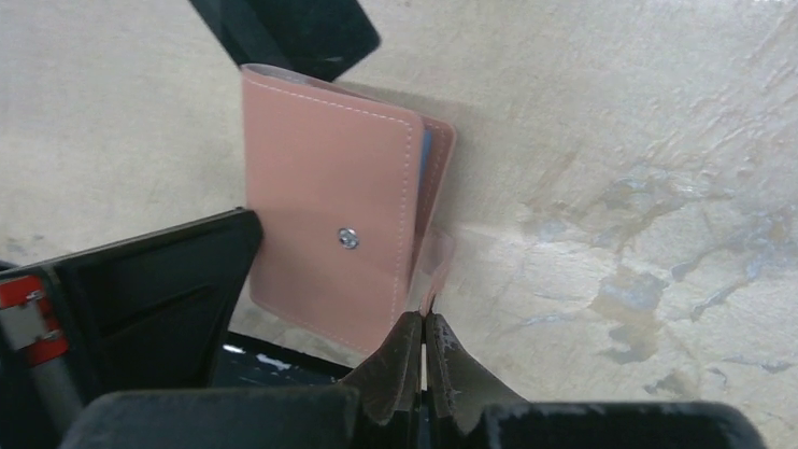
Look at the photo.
Operator: State the distance between the gripper fingertips and the card holder near <341, 182>.
Robot: ~58 mm
